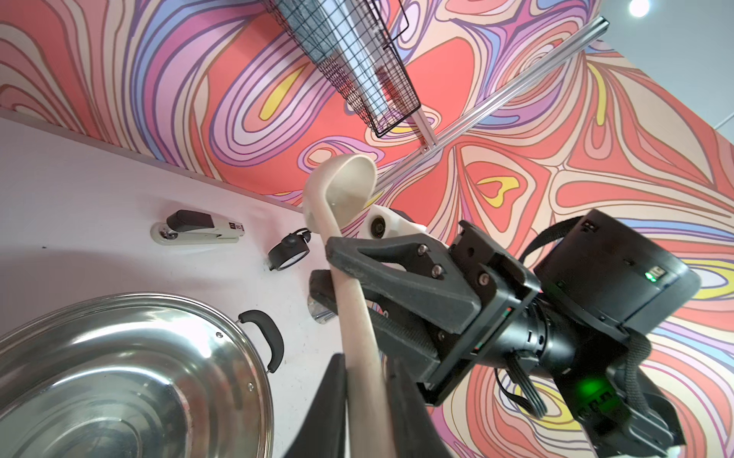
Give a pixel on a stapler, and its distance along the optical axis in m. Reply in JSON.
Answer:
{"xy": [199, 232], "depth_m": 0.436}

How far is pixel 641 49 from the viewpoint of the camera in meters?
0.63

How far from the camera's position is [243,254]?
21.54 inches

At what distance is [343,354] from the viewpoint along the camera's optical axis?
92 mm

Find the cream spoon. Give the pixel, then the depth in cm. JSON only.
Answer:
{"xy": [357, 317], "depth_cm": 10.6}

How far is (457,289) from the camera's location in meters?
0.13

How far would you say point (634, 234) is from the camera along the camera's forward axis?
6.07 inches

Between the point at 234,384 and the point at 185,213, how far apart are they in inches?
10.20

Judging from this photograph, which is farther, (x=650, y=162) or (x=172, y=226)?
(x=650, y=162)

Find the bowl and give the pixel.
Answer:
(350,187)

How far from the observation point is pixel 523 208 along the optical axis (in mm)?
714

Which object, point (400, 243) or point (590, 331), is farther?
point (590, 331)

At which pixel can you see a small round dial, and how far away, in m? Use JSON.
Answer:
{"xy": [288, 256], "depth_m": 0.561}

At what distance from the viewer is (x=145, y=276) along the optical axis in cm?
38.1

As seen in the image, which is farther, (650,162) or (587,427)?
(650,162)

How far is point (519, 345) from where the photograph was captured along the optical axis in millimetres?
159

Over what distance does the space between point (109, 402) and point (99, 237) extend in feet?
0.67

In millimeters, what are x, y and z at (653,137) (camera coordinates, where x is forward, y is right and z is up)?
(603, 672, 194)

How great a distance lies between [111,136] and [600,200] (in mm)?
1033

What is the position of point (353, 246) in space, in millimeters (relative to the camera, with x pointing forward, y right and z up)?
(137, -8, -11)

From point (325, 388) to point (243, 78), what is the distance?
0.53 metres
